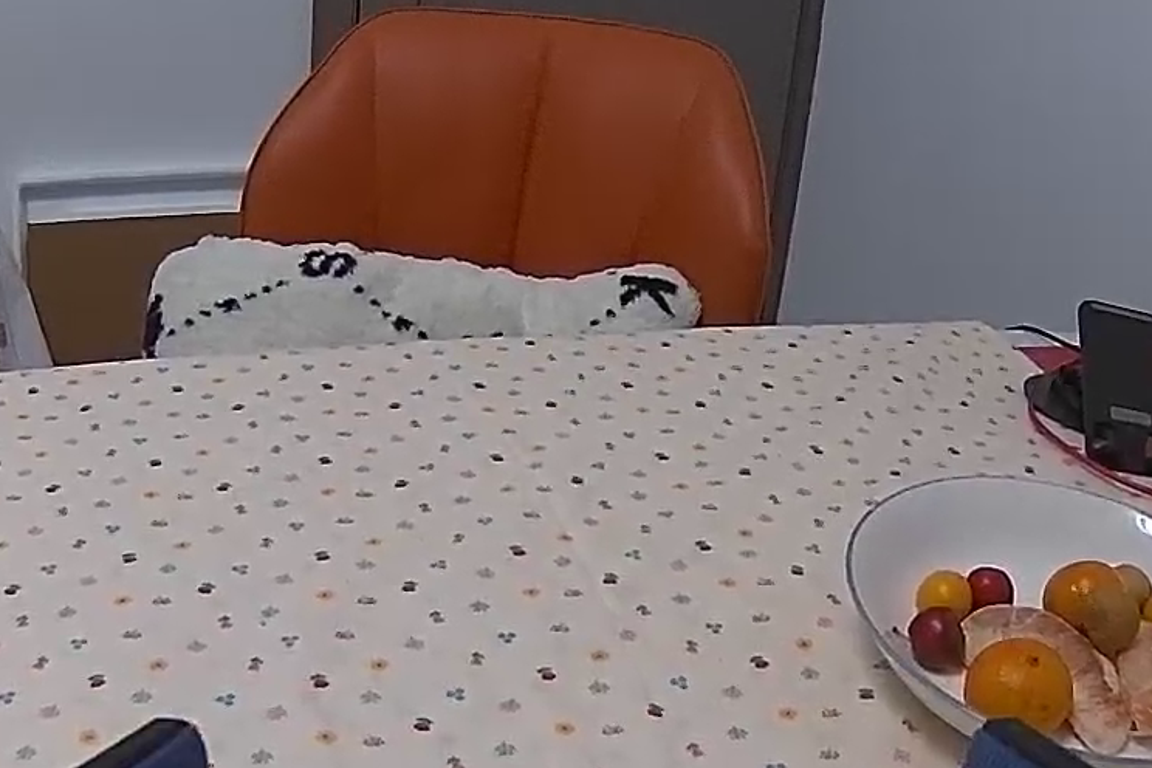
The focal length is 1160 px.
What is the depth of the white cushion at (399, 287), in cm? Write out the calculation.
Actual size ≈ 45.9 cm
Endpoints: (151, 299), (682, 275)
Apparent size = √((682 − 151)² + (299 − 275)²) = 532 px
Distance = focal length × actual size / apparent size = 1160 × 45.9 / 532 = 100.1 cm
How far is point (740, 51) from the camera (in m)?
1.96
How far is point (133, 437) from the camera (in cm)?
58.9
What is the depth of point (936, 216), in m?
1.70
